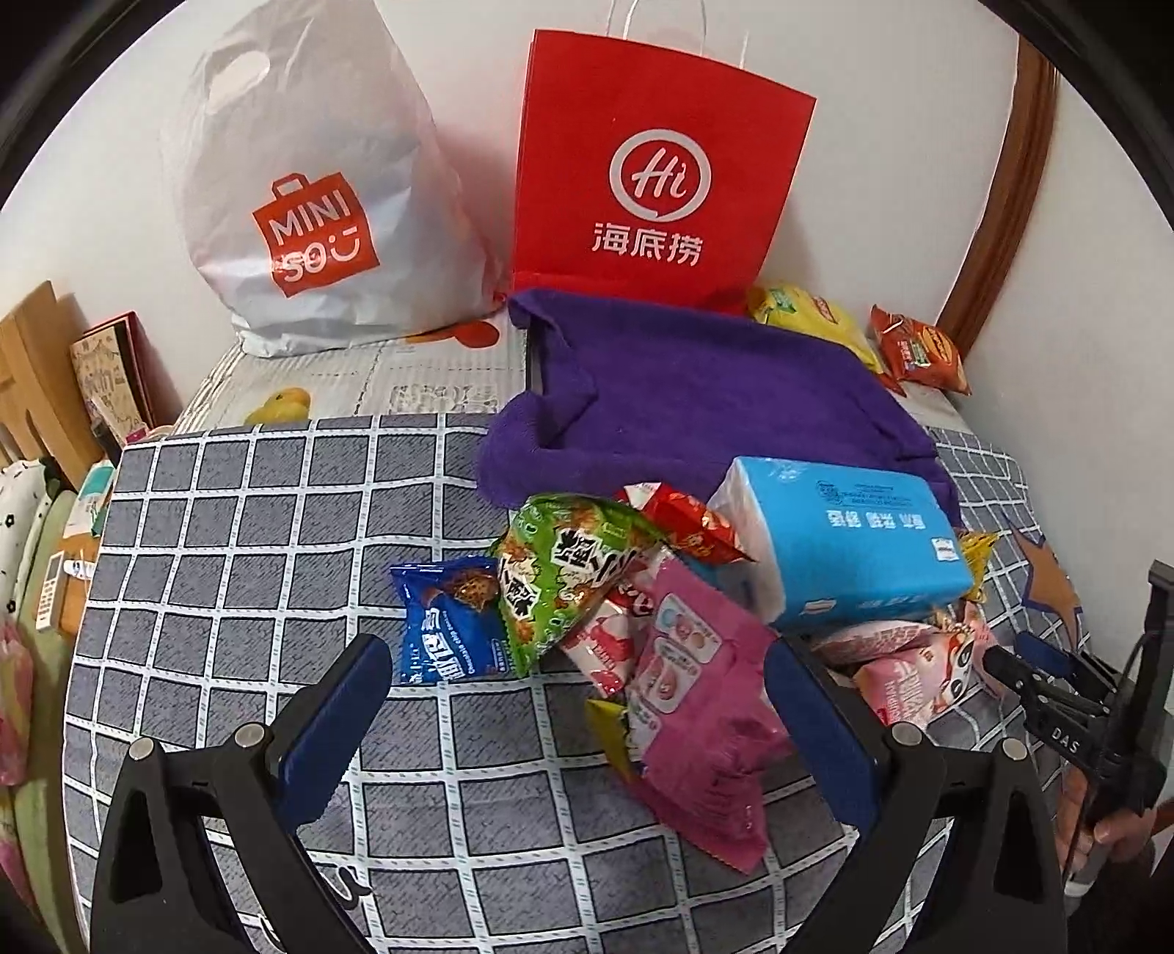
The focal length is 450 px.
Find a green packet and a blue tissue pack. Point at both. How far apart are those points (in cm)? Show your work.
Green packet: at (564, 548), depth ≈ 17.5 cm
Blue tissue pack: at (845, 544), depth ≈ 19.0 cm
Difference in the image plane ≈ 13.4 cm
Depth difference = 19.0 − 17.5 = 1.5 cm
Total distance = √(difference in the image plane² + depth difference²) = √(13.4² + 1.5²) = 13.5 cm
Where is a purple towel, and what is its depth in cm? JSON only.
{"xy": [654, 392], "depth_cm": 33.5}
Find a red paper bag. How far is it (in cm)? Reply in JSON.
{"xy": [658, 160], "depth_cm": 27.6}
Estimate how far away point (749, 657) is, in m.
0.156
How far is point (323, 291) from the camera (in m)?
0.285
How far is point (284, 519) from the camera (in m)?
0.220
